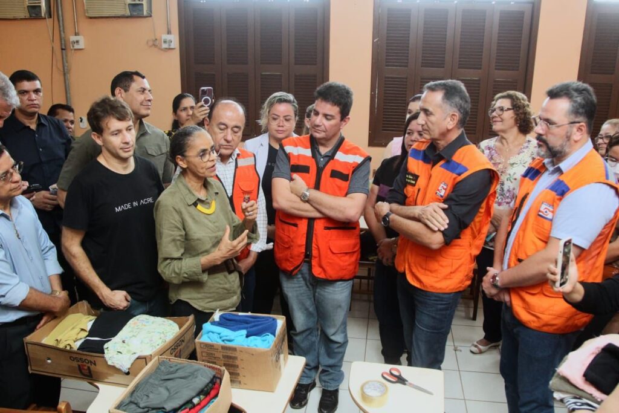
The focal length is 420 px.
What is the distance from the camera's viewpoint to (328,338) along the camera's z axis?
2348 mm

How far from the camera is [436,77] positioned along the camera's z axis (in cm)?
490

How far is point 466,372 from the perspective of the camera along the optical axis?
2.80 metres

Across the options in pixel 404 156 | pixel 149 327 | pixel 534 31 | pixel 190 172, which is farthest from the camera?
pixel 534 31

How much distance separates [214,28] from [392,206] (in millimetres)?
3946

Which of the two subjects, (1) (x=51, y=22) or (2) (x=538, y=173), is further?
(1) (x=51, y=22)

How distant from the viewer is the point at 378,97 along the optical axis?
499 cm

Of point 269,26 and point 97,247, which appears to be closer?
point 97,247

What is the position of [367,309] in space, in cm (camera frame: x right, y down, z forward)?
(51, 90, 367)

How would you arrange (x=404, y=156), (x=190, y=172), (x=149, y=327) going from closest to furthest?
(x=149, y=327) → (x=190, y=172) → (x=404, y=156)

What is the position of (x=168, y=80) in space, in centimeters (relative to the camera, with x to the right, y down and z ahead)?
(-173, -154, 515)

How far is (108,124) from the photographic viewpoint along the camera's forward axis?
1934mm

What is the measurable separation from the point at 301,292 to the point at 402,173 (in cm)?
83

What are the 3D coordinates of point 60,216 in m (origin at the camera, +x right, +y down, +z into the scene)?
(-1.61, 0.06, 2.71)

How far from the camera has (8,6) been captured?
5.10 m

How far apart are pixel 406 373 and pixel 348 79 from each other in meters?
3.86

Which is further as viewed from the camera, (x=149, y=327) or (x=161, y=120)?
(x=161, y=120)

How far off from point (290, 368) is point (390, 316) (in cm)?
114

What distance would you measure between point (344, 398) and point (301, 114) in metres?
3.58

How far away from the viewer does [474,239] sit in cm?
197

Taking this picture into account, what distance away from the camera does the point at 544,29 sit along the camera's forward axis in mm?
4629

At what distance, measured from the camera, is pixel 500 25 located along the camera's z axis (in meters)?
4.71

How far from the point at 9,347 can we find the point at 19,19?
5.07 m
